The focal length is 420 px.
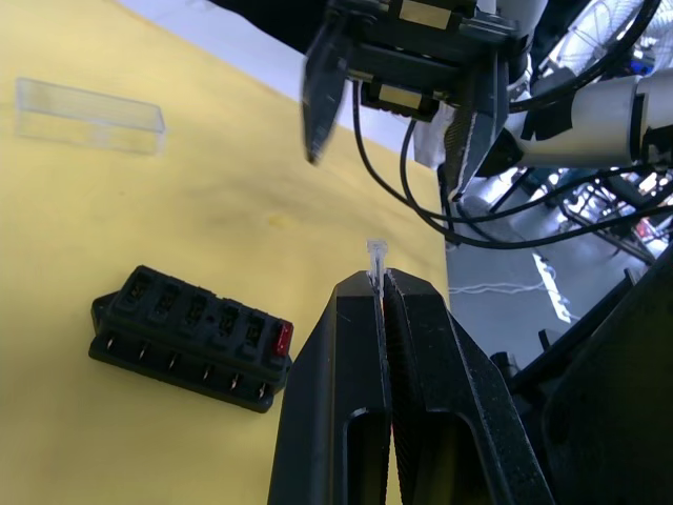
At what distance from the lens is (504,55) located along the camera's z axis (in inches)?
6.74

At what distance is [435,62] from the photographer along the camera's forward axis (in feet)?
0.579

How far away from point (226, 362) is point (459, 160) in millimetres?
141

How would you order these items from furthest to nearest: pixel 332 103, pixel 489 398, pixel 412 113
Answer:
pixel 412 113 > pixel 332 103 > pixel 489 398

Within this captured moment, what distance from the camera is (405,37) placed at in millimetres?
171

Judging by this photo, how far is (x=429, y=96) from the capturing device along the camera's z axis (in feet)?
0.620

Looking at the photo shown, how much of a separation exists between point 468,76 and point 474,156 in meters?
0.044

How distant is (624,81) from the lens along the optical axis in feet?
1.015

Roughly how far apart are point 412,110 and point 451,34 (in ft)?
0.134

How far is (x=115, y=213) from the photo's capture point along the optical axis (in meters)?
0.260

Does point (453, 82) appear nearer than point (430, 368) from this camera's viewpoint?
No

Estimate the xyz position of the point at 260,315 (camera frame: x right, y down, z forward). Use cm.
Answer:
(-4.1, 3.5, 22.1)

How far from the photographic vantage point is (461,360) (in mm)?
65

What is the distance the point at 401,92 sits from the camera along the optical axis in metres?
0.189

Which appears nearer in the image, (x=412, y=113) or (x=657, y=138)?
(x=412, y=113)

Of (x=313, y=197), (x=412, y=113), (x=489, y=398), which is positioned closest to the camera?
(x=489, y=398)

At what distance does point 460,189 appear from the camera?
15.0cm

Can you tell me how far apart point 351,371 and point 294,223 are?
0.916ft

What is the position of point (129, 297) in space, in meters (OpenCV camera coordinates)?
(-0.100, 0.023, 0.197)

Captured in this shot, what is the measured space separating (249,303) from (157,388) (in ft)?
0.251

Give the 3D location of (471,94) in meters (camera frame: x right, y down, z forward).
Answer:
(0.052, -0.061, 0.162)

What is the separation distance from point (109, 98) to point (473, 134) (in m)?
0.282

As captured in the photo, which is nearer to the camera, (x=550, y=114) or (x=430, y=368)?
(x=430, y=368)
